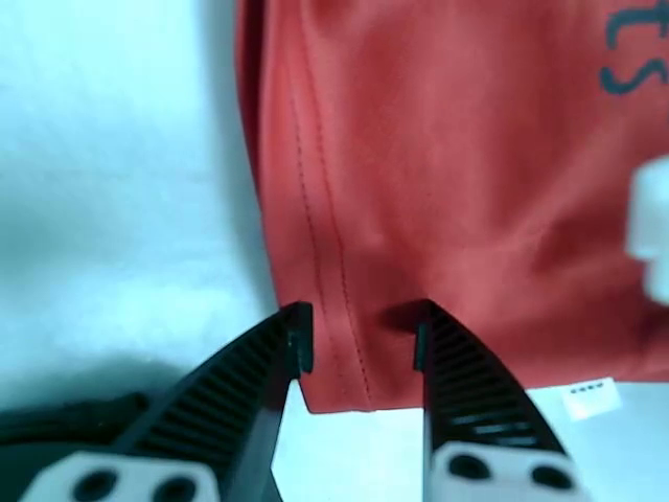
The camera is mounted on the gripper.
Please tell me whether the spot at pixel (44, 229) or the small white label seen at (590, 396) is farther from the camera.

As for the spot at pixel (44, 229) and the small white label seen at (590, 396), the farther away is the small white label seen at (590, 396).

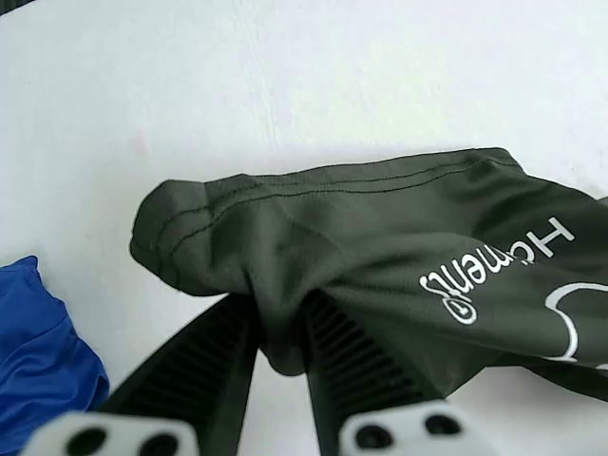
Please tell me whether the spot at pixel (334, 366) or the blue cloth seen at (38, 356) is farther from the camera.

As for the spot at pixel (334, 366) and the blue cloth seen at (38, 356), the farther away is the blue cloth seen at (38, 356).

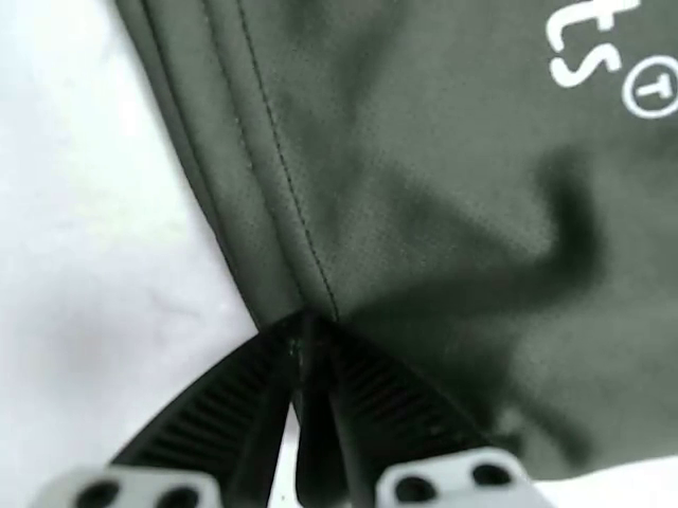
Please tell me whether the limp dark shirt seen at (424, 212) or the spot at pixel (242, 413) is farther from the camera.

As for the limp dark shirt seen at (424, 212) and the spot at pixel (242, 413), the farther away is the limp dark shirt seen at (424, 212).

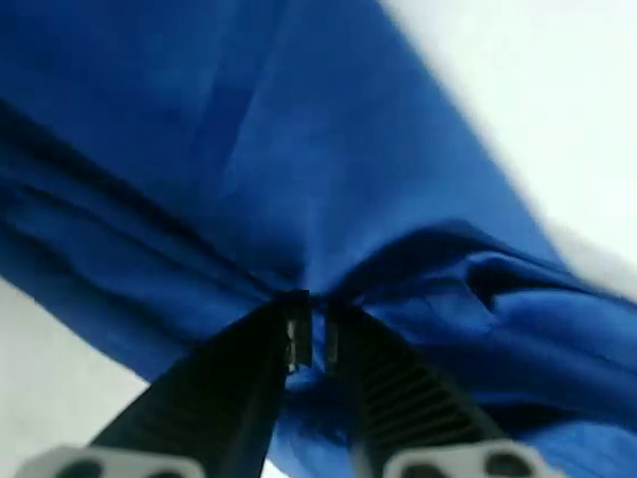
Please tell me whether the spot at pixel (28, 347) or the blue shirt seen at (191, 98) is farther from the camera.

As for the spot at pixel (28, 347) and the blue shirt seen at (191, 98), the farther away is the spot at pixel (28, 347).

